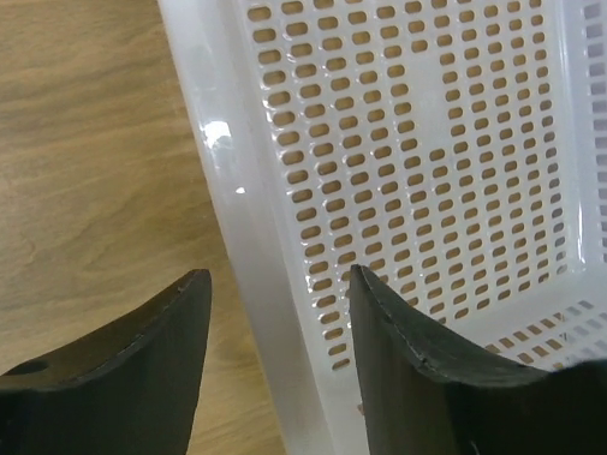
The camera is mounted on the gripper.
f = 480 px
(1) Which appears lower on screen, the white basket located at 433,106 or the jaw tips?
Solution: the jaw tips
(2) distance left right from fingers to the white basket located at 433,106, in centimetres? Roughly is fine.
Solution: 8 centimetres to the right
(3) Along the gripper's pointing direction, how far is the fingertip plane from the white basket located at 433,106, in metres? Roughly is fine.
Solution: approximately 0.13 metres
